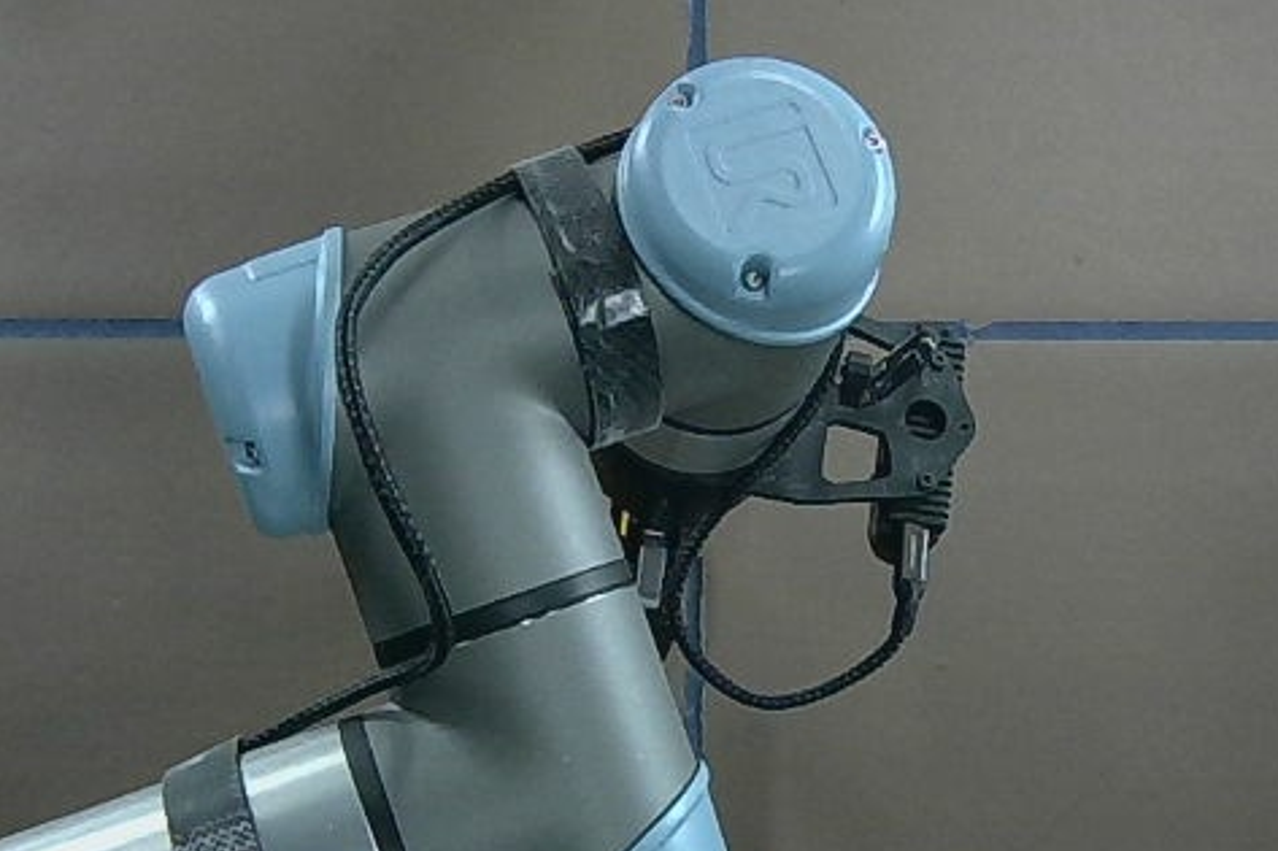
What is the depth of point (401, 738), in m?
0.503
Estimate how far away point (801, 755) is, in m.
0.827
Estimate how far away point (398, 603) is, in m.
0.501
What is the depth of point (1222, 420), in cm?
88.5
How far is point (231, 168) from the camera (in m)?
0.928
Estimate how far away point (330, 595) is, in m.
0.854
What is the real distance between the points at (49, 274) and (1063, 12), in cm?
52.1
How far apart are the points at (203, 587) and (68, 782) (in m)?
0.103
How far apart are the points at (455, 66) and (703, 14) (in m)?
0.129
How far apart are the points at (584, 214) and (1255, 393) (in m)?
0.473
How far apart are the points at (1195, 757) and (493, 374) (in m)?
0.442
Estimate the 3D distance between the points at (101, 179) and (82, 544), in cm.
19.4
